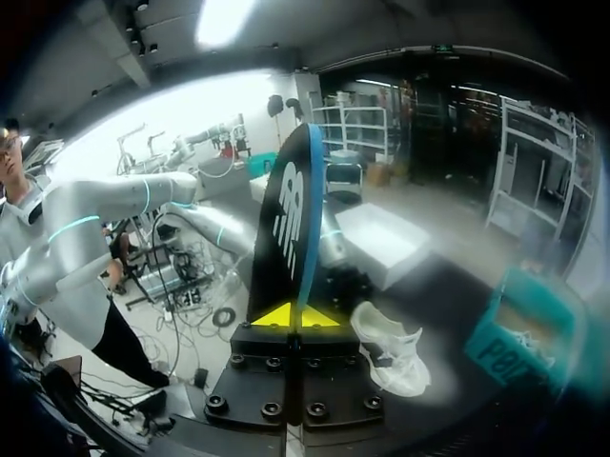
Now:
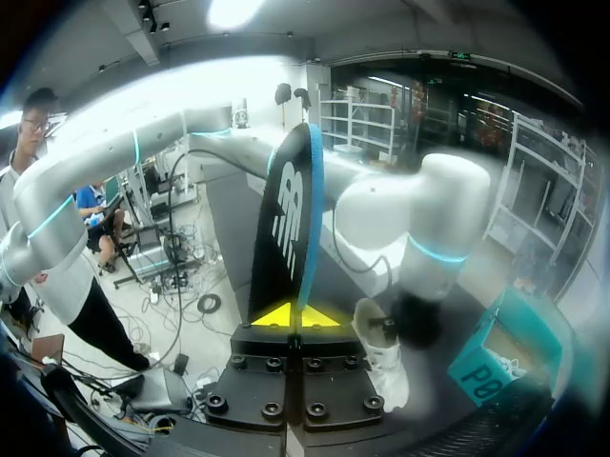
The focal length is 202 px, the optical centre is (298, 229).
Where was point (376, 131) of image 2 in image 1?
[370, 134]
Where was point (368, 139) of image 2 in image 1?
[363, 142]
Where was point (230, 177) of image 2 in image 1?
[232, 192]
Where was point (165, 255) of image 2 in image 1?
[176, 273]
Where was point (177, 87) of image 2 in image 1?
[171, 107]
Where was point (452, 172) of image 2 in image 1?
moved
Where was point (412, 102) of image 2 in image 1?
[401, 100]
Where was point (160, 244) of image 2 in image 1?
[170, 262]
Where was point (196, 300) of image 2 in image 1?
[211, 315]
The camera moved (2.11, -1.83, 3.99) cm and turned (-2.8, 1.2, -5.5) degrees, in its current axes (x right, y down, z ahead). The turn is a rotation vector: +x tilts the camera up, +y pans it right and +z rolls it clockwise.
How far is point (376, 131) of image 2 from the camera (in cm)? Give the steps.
Match in image 1: (370, 134)
Lens distortion: too large to triangulate
Estimated depth ≈ 352.0 cm
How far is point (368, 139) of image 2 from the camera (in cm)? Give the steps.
Match in image 1: (363, 142)
Lens distortion: too large to triangulate
Estimated depth ≈ 353.7 cm
